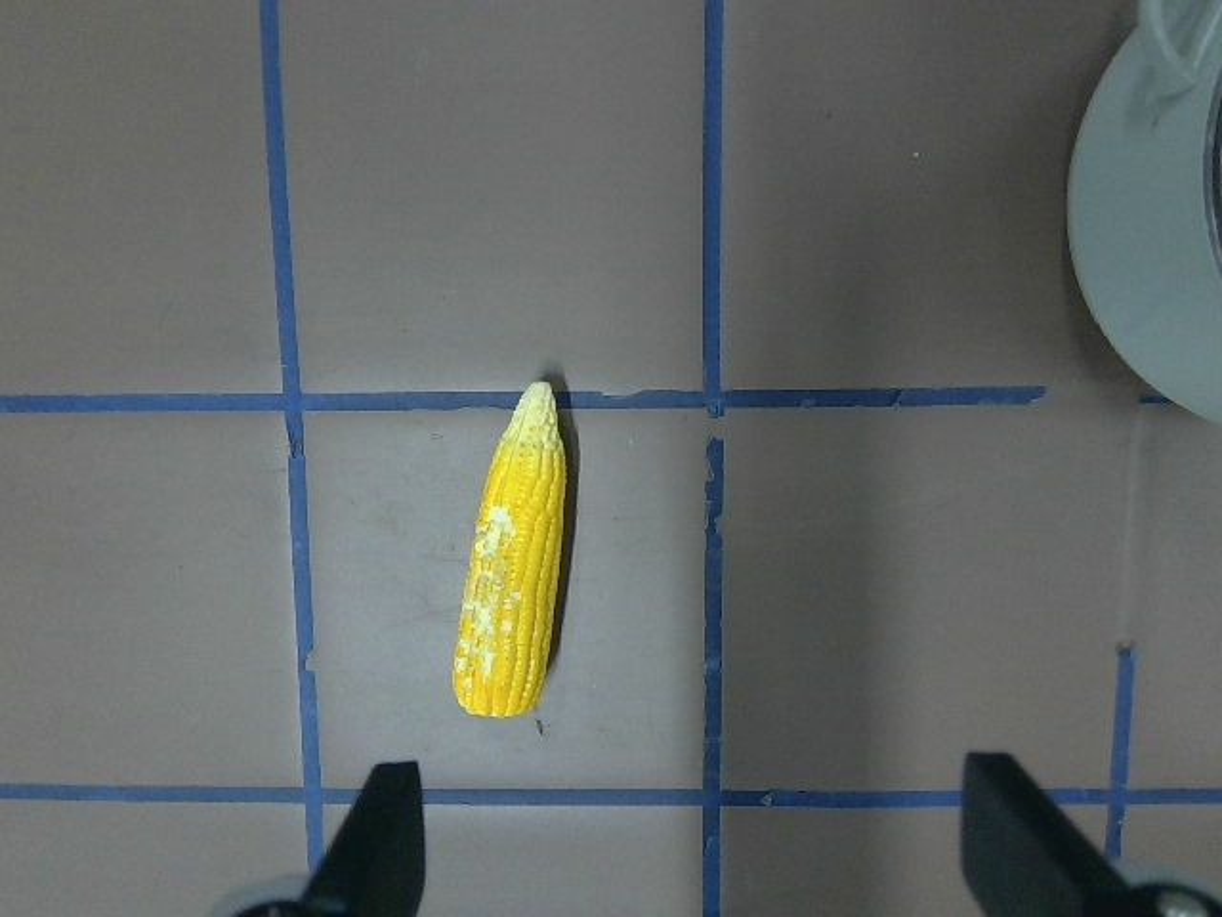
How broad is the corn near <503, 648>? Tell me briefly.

Best guess: 0.05 m.

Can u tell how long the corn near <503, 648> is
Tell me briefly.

Around 0.18 m, longest side.

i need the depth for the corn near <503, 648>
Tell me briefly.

It's 0.47 m away.

